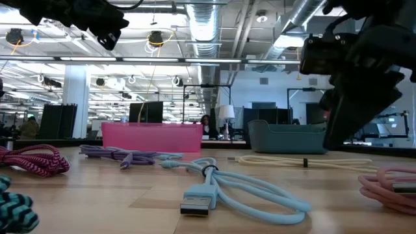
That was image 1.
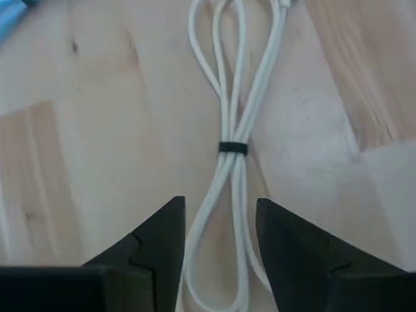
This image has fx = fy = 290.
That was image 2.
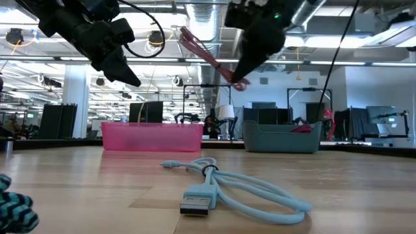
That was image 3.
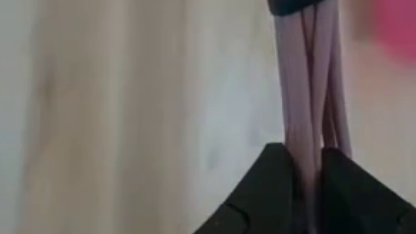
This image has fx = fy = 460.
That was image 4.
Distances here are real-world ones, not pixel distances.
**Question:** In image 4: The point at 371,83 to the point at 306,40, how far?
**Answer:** 20.3 centimetres

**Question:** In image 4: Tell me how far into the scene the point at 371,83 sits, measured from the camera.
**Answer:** 27.6 centimetres

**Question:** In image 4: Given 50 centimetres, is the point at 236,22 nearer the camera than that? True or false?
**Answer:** true

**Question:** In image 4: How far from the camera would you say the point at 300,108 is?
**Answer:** 9.2 centimetres

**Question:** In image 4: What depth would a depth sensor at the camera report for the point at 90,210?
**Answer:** 24.0 centimetres

